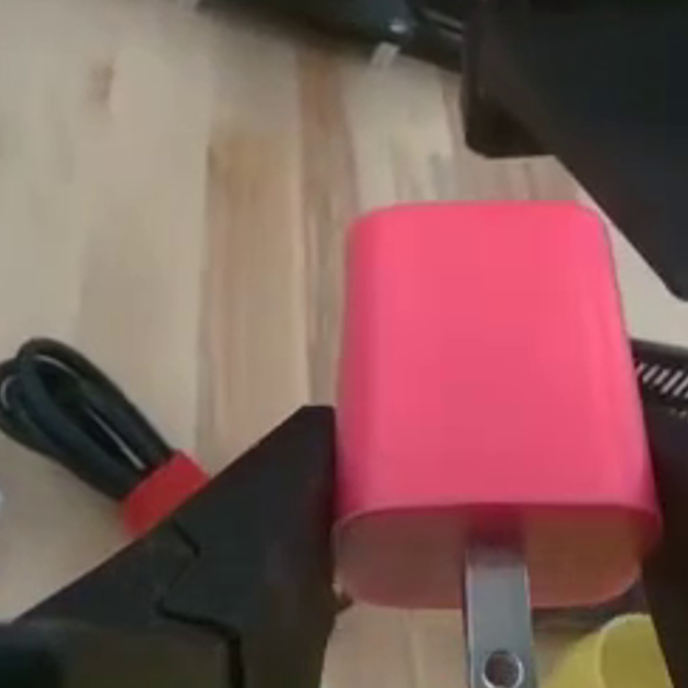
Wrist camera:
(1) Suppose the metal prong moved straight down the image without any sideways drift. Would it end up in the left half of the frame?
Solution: no
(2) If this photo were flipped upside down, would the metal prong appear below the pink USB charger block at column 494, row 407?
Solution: no
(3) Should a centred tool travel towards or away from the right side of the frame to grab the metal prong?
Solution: towards
